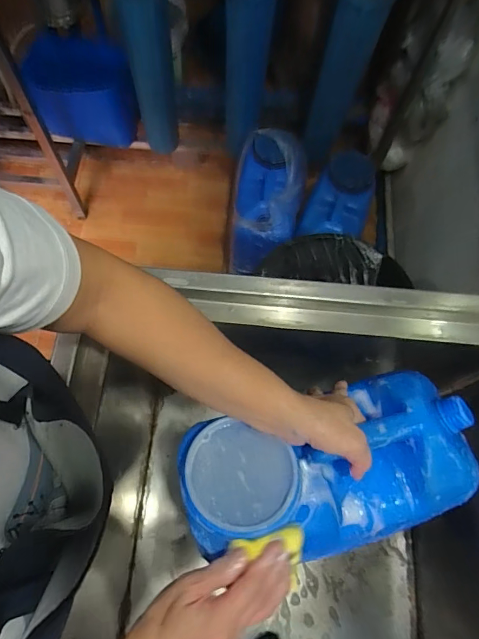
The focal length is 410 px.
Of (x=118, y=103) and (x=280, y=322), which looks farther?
(x=118, y=103)

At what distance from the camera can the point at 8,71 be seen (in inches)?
39.22

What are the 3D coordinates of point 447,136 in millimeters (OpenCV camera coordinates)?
(582, -515, 1219)

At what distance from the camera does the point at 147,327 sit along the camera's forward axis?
0.348m

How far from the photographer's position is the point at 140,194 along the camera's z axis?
62.92 inches

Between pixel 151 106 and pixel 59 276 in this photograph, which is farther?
pixel 151 106

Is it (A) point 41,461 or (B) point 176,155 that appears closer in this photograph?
(A) point 41,461

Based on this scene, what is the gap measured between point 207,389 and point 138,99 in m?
1.166

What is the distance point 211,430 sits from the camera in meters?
0.421

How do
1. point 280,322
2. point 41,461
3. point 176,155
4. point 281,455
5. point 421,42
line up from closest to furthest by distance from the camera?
point 41,461 < point 281,455 < point 280,322 < point 421,42 < point 176,155

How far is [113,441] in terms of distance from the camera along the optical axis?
0.800m

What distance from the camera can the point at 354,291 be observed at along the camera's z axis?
488 millimetres

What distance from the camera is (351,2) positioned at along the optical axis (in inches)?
35.85

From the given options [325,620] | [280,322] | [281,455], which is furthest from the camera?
[325,620]

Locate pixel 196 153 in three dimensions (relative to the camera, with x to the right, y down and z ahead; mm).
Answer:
(-170, -636, 1599)

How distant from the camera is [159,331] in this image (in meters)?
0.352

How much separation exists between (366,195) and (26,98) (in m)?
0.922

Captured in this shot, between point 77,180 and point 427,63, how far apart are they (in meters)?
1.208

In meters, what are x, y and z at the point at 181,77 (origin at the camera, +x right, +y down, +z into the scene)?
(-0.250, -1.005, 1.740)

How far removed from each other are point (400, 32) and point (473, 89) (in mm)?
269

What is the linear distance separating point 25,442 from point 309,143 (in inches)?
49.72

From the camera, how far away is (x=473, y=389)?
0.710 metres

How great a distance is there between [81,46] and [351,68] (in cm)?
75.7
